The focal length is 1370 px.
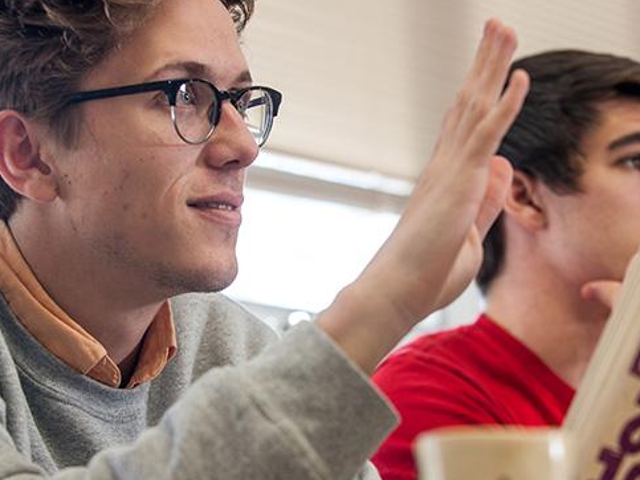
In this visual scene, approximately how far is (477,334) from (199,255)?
85 cm

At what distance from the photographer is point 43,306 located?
4.16ft

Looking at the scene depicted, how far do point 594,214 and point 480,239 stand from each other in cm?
103

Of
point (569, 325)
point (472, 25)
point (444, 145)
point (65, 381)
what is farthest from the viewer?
point (472, 25)

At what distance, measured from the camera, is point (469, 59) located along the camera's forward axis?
285 cm

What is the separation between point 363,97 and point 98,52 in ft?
4.37

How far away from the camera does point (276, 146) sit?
8.12 feet

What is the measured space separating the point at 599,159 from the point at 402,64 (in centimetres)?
70

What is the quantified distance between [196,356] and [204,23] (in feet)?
1.14

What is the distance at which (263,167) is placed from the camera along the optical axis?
251cm

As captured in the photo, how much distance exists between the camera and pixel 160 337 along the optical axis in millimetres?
1377

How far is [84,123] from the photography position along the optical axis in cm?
135

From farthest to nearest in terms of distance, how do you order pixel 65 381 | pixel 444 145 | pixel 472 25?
pixel 472 25 > pixel 65 381 > pixel 444 145

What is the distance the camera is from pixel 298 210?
2631mm

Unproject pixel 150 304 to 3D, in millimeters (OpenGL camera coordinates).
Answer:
(-165, -63, -1342)

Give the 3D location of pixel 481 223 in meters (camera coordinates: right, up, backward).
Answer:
(0.14, 0.01, -1.16)

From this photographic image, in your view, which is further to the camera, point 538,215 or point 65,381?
point 538,215

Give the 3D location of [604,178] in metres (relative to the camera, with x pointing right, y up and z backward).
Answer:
(0.44, 0.10, -2.11)

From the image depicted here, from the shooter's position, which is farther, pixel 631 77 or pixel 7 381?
pixel 631 77

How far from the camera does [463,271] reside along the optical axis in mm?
1084

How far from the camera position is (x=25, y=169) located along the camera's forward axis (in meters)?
1.38

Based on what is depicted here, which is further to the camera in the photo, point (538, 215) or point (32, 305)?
point (538, 215)

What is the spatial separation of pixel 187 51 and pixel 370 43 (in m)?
1.36
